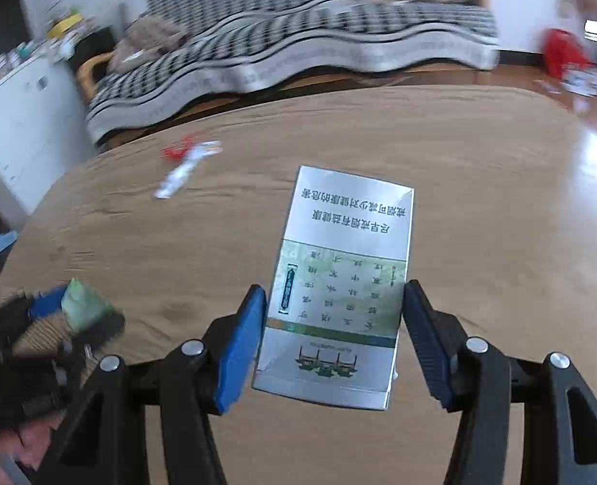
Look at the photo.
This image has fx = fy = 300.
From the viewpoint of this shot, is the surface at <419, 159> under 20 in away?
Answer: Yes.
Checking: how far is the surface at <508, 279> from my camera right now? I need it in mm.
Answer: The camera is 192 mm from the surface at <508, 279>.
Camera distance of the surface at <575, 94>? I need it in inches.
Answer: Around 39.2 in.
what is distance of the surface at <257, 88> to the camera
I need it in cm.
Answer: Somewhere near 84.7 cm.
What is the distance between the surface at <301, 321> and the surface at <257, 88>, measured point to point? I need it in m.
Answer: It's about 0.908 m.
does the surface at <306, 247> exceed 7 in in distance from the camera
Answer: No.
